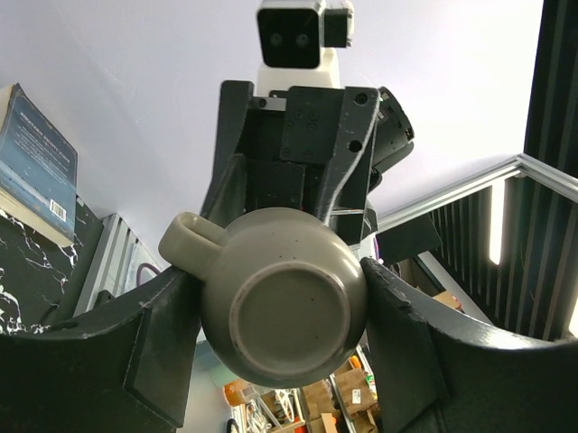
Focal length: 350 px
If I'm looking through this camera, how far away is the mug in cm?
=> 11.1 centimetres.
How wide is the mug, for grasping purposes in cm?
=> 5.7 centimetres.
